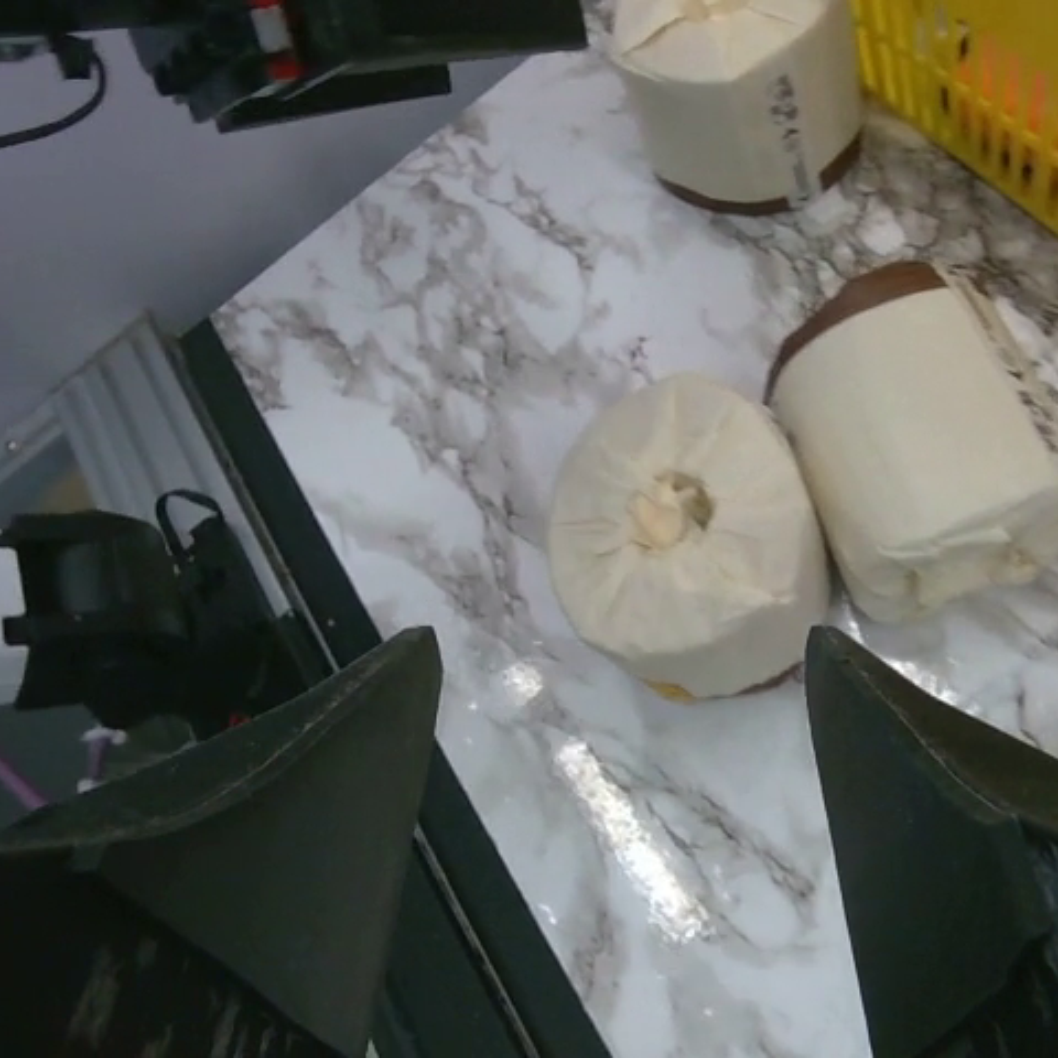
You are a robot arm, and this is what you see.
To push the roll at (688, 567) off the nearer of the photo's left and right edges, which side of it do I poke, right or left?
left
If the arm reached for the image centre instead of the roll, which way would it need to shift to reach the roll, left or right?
right
